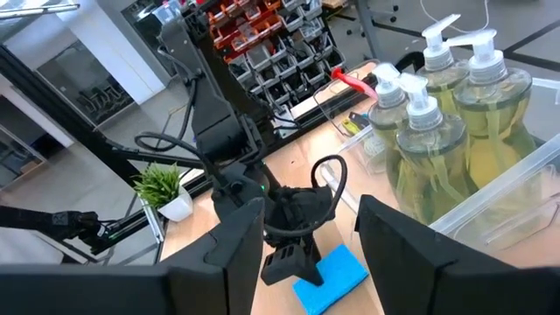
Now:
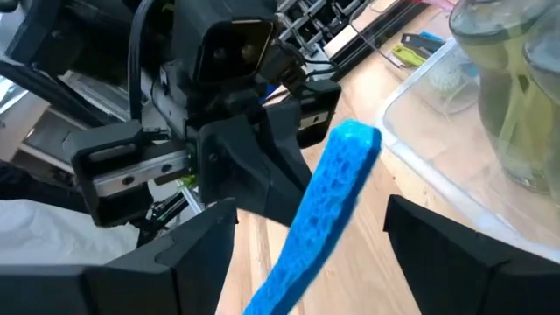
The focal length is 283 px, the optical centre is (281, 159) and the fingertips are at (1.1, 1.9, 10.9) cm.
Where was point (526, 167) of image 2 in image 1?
[410, 210]
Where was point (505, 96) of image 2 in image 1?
[398, 163]
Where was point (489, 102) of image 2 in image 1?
[391, 166]
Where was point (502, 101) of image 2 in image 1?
[397, 166]
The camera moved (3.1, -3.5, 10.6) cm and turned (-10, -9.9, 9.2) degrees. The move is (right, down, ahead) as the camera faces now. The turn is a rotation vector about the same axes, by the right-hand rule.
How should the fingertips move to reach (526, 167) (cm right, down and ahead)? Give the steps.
Same point in image 1: (410, 210)
Lens distortion: small
Without the rotation = (410, 210) rotated by (10, 9.9, -9.2) degrees = (476, 135)
Parallax in x = 476 - 526 = -50 px
Pixels from centre = 476 - 281 = 195 px
Depth = (focal length × move right - pixels from centre × move ahead) / parallax = (283 × 3.1 - 195 × 10.6) / (-50) = (877.3 - 2067) / (-50) = -1189.7 / (-50) = 23.8 cm
Right of the camera ≈ 21.0 cm
Down from the camera ≈ 0.7 cm
Offset = (right, down, depth) - fingertips = (21.0, 0.7, 23.8) - (1.1, 1.9, 10.9) = (19.9, -1.2, 12.9) cm
Is that point where the fingertips would close? no
